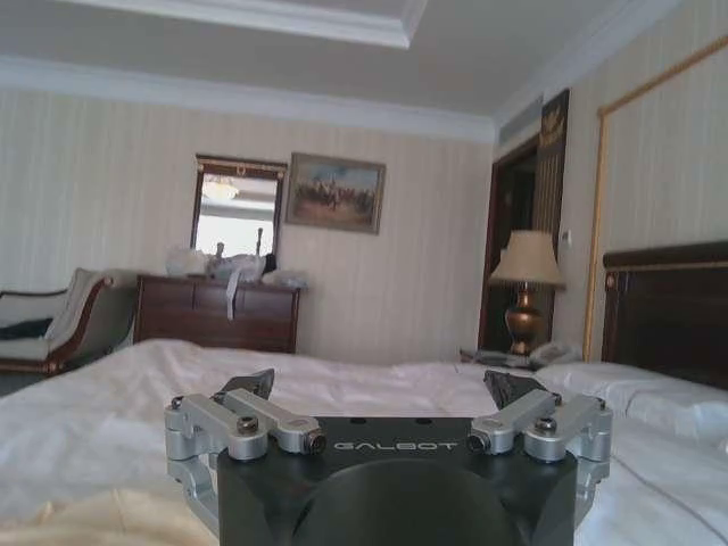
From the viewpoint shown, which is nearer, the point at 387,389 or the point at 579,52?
the point at 387,389

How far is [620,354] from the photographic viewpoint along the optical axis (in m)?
2.03

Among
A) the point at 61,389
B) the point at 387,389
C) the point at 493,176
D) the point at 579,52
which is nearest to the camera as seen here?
the point at 61,389

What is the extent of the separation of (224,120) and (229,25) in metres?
1.04

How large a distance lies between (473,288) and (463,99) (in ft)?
5.23

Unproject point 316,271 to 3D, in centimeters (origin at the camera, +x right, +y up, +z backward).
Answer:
(-35.9, 4.9, -381.1)

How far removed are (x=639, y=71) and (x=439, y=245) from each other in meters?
2.02

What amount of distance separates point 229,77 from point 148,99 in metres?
0.73

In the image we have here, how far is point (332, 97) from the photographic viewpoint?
12.438ft

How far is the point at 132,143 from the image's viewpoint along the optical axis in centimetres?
366.9

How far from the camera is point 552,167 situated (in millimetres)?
2871

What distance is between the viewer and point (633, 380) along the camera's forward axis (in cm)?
156.9

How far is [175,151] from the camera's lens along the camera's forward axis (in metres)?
3.70

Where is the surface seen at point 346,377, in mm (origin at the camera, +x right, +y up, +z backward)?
(-44, -354, -1574)

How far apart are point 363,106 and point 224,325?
219.9 cm

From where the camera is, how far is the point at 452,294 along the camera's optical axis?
12.863 ft

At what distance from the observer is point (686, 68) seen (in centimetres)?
186.3

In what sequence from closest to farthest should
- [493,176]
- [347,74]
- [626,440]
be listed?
[626,440] < [347,74] < [493,176]

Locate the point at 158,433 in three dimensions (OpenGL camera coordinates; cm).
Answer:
(-36.7, -28.8, -81.2)

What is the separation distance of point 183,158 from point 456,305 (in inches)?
104.21

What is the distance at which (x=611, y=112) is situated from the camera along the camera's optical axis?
2342 mm

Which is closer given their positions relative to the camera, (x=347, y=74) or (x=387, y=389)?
(x=387, y=389)

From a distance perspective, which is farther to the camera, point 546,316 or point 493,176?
point 493,176
